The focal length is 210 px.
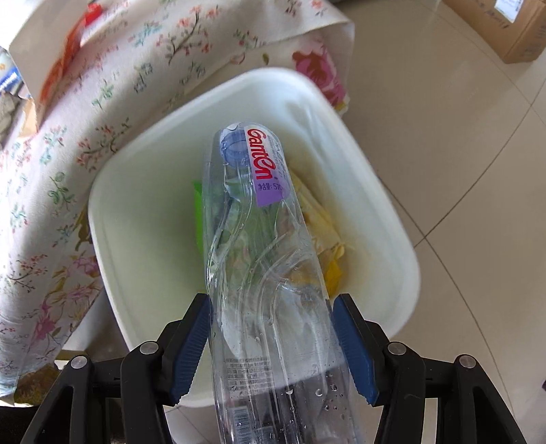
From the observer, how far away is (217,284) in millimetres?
114

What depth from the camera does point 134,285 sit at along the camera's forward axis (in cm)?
18.8

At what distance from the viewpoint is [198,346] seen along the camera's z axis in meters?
0.09

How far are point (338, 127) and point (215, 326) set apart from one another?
14.4cm

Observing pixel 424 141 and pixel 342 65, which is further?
pixel 424 141

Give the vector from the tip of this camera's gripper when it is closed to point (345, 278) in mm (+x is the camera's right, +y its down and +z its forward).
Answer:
(92, 26, 160)

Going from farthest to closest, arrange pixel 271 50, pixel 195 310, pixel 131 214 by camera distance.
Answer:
pixel 131 214
pixel 271 50
pixel 195 310

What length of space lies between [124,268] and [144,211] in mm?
68

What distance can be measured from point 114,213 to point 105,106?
4.04 inches

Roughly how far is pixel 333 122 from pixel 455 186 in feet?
1.29

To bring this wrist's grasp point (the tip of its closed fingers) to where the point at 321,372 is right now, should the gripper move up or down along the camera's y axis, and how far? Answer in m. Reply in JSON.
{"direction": "down", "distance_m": 0.026}

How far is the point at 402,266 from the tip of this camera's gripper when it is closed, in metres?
0.08

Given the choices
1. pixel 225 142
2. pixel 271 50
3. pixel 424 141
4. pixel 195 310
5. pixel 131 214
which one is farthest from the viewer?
pixel 424 141

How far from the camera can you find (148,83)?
13.5 centimetres

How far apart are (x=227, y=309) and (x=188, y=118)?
15.3 centimetres

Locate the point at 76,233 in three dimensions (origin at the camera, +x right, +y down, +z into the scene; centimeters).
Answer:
(-19.6, 0.4, 18.1)

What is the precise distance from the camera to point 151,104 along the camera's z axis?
15.1cm

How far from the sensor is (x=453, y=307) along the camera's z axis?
14.09 inches

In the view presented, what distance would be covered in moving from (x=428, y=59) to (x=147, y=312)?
77.8 cm

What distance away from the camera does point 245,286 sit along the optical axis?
11.1 cm

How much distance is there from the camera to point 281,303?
0.352ft

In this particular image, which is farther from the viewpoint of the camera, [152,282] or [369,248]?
[152,282]

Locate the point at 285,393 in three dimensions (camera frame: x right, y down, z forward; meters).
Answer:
(0.006, 0.070, 0.084)

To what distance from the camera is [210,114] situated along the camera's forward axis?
177mm

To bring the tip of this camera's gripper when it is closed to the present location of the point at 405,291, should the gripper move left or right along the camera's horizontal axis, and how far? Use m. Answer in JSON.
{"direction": "right", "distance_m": 0.084}

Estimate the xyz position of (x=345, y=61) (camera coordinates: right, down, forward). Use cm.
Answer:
(8.6, -19.7, 22.1)

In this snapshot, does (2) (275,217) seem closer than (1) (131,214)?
Yes
